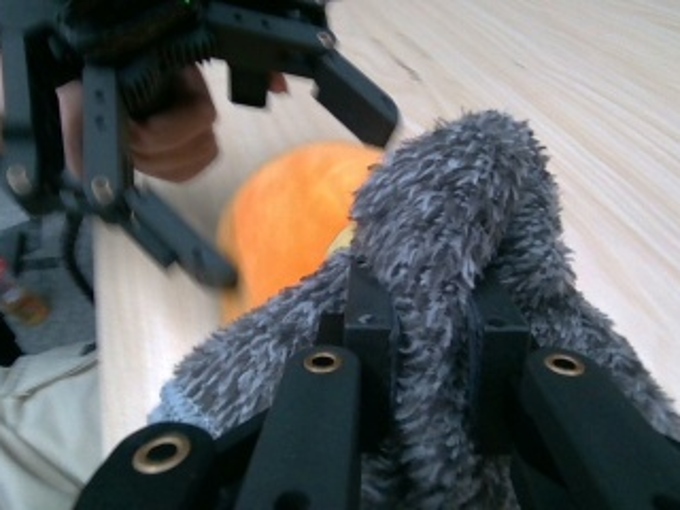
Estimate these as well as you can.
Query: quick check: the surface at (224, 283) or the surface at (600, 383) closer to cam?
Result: That's the surface at (600, 383).
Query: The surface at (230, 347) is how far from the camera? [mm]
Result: Maybe 88 mm.
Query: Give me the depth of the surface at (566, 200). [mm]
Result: 266 mm.
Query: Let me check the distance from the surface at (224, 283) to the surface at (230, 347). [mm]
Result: It's about 60 mm.
